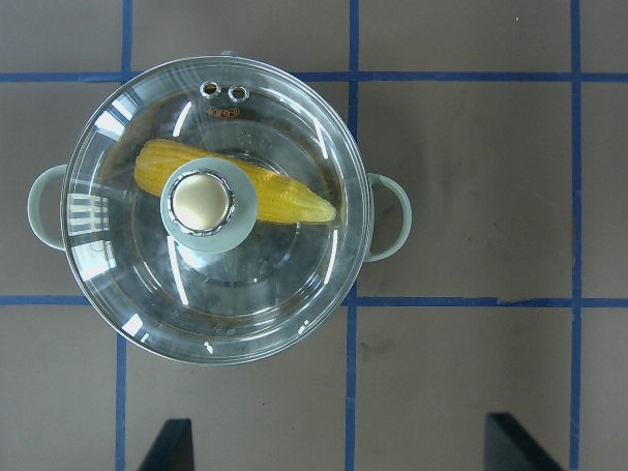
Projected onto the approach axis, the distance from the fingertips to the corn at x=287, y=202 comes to 267 mm.
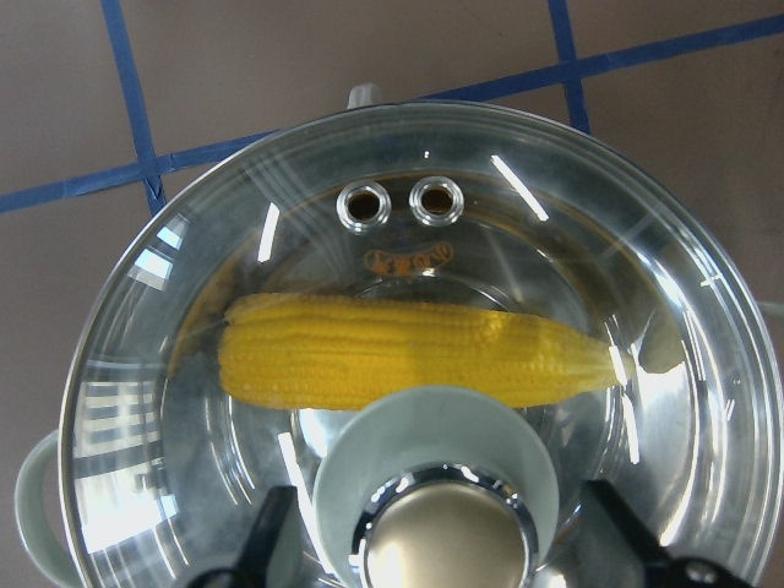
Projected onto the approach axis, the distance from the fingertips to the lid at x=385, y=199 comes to 59 mm.
